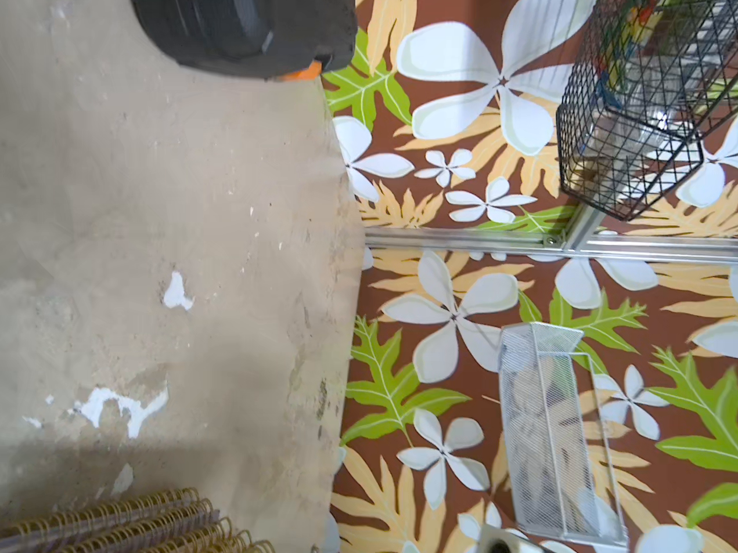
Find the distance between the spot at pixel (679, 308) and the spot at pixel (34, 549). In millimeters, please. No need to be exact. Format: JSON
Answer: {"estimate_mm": 921}
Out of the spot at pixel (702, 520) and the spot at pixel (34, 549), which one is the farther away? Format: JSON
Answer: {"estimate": "spot at pixel (702, 520)"}
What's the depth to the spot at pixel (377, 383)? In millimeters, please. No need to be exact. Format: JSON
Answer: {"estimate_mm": 728}
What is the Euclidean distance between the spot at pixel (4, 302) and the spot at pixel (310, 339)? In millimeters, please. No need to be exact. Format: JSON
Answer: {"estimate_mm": 406}
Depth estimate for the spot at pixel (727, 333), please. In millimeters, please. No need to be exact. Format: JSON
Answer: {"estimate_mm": 766}
